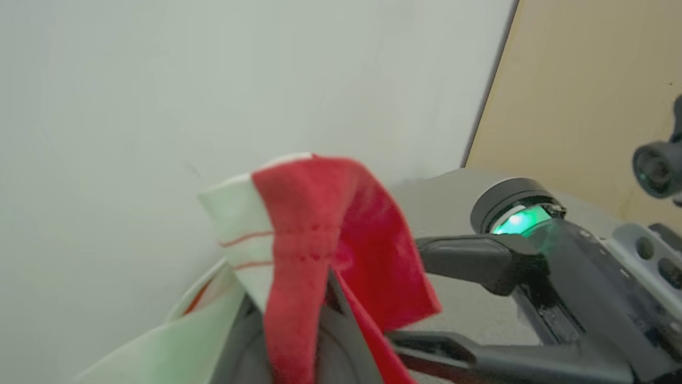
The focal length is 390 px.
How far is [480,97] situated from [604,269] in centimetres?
156.8

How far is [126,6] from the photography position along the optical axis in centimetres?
47.6

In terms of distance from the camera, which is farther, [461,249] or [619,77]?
[619,77]

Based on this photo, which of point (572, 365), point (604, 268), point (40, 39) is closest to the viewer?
point (572, 365)

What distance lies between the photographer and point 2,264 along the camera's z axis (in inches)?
16.74

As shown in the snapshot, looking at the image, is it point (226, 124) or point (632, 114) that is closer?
point (226, 124)

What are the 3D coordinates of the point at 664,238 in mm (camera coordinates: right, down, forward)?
(133, 20, 173)

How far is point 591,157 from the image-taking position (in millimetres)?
1383

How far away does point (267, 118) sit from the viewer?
744mm

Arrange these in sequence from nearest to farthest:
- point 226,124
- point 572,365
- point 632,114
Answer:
point 572,365
point 226,124
point 632,114

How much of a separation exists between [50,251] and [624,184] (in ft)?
5.070

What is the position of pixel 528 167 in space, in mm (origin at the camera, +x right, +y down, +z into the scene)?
(670, -84, 1504)

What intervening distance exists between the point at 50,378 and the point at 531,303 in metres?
0.676

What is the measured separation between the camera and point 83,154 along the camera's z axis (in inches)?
18.79

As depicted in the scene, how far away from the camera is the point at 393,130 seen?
3.759ft

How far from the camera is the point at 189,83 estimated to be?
0.583 meters

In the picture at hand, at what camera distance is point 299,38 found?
2.455 ft

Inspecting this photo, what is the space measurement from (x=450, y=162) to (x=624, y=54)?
0.598m

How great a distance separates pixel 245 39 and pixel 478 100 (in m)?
1.191

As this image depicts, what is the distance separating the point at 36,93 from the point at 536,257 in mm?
523

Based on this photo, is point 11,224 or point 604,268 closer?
point 604,268

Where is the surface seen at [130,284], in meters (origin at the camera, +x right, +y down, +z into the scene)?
(-0.349, 0.153, 0.592)

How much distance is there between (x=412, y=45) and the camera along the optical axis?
109.1cm
